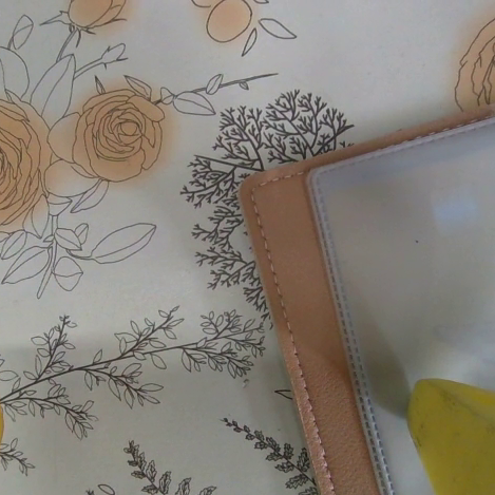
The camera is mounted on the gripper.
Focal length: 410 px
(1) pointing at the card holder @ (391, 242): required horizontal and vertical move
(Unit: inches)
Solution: 1.8 inches right and 1.2 inches up should do it.
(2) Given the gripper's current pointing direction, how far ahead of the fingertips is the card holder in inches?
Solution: 0.9 inches forward.
